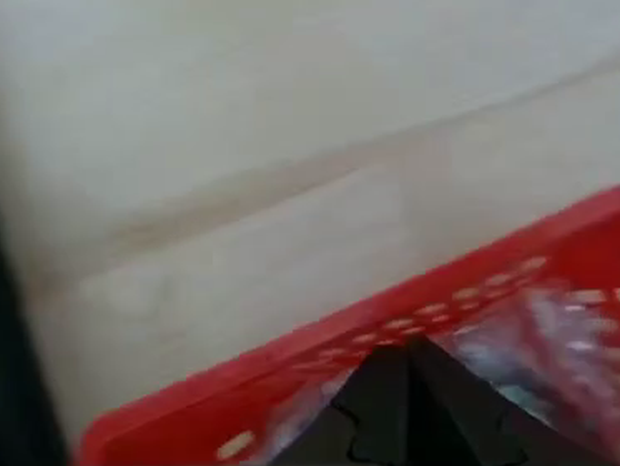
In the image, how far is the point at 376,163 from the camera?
14.8cm

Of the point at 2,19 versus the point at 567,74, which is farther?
the point at 2,19

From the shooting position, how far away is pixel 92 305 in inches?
6.69

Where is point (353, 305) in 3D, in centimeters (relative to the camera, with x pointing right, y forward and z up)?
(1.2, 14.1, -1.9)

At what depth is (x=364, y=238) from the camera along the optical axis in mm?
148

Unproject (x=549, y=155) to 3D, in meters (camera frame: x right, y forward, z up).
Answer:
(0.062, 0.136, 0.020)

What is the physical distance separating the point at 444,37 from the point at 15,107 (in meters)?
0.13

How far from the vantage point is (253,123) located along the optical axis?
0.518ft

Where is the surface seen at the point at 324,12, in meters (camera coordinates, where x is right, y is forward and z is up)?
(0.004, 0.153, 0.061)

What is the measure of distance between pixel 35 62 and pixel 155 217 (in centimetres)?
6.4

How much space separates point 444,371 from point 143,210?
11.2 cm

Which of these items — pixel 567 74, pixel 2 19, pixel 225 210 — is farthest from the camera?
pixel 2 19

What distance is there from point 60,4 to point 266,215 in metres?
0.10

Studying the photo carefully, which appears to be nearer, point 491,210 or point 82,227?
point 491,210

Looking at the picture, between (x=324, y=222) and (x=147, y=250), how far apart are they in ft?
0.18

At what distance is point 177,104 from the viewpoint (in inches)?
6.47

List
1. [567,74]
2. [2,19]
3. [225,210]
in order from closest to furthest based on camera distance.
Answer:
[567,74] → [225,210] → [2,19]

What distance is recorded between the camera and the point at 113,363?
167 millimetres

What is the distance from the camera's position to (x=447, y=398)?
0.246 feet

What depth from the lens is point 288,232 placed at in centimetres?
15.4

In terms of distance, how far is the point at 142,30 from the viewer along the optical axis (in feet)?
0.55

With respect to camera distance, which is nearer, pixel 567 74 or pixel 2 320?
pixel 567 74

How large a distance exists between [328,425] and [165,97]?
12.6cm
